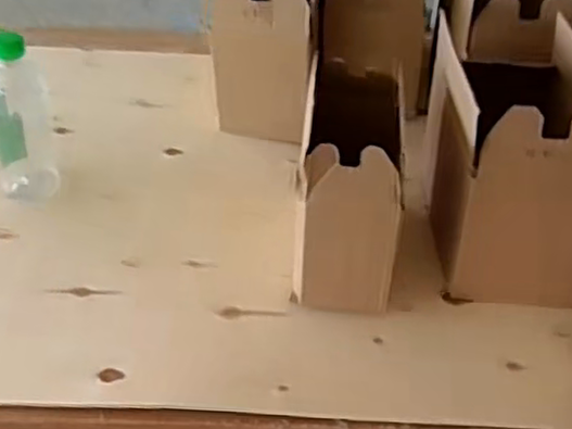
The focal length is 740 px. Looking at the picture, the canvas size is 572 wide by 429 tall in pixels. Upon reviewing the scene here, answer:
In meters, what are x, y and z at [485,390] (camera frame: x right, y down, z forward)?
(0.179, 0.157, 0.676)

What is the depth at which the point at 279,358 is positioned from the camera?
27.30 inches

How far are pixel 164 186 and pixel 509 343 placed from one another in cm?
42.6

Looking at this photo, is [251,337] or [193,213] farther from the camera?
[193,213]

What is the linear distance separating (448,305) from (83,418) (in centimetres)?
36.7

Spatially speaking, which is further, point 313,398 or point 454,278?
point 454,278

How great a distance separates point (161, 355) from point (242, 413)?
0.097 meters

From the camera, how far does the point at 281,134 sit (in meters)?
0.940

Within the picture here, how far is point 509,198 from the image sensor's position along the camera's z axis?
689 mm

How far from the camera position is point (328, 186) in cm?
66.5

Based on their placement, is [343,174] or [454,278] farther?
[454,278]

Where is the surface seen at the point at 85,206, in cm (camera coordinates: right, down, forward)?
(-23.2, -0.9, 85.7)

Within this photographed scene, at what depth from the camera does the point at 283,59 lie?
35.03 inches

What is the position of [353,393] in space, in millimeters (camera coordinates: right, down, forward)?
(60, 158, 670)

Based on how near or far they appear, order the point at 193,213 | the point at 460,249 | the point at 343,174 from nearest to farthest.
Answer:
the point at 343,174, the point at 460,249, the point at 193,213

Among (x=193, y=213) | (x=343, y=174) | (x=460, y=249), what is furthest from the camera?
(x=193, y=213)

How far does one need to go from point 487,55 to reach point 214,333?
17.93 inches

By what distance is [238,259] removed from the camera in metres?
0.790

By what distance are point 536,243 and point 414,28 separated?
1.085 ft

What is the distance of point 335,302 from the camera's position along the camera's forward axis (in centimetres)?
71.7

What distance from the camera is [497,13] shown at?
33.06 inches

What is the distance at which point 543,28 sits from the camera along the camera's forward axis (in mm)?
825

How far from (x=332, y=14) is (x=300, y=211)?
332mm
